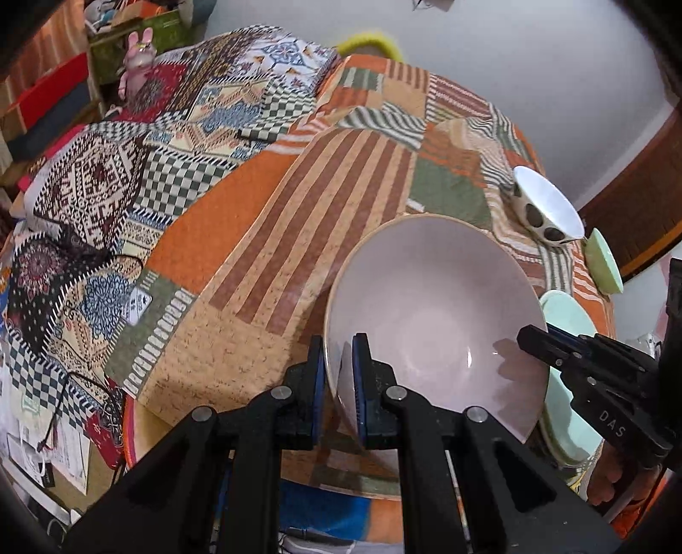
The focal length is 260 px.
which of the large pale pink bowl at (x=435, y=307) and the patterned blanket at (x=128, y=179) does the camera see from farther away
Comparing the large pale pink bowl at (x=435, y=307) with the patterned blanket at (x=128, y=179), the object at greater depth is the patterned blanket.
Which of these two is further from the camera: point (x=392, y=88), point (x=317, y=337)?
Out of point (x=392, y=88) and point (x=317, y=337), the one further from the camera is point (x=392, y=88).
How much distance separates the camera from point (x=474, y=95)? Report lengths in metres.
From the lens, point (x=474, y=95) is about 0.571 metres away.
Measure the large pale pink bowl at (x=435, y=307) to the patterned blanket at (x=128, y=179), straight line. Report lengths in metres.
The actual distance between the large pale pink bowl at (x=435, y=307) and the patterned blanket at (x=128, y=179) is close to 0.483 metres.
